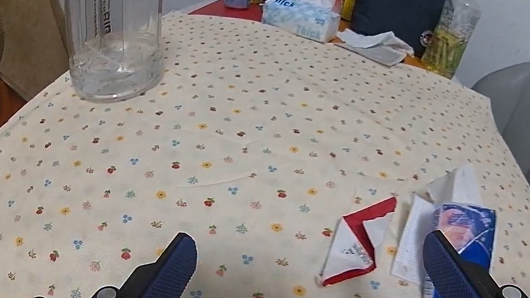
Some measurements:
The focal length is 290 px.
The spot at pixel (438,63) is 1 in above the table.
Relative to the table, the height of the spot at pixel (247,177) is 0 in.
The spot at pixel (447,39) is 3 in above the table.
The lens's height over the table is 7 in.
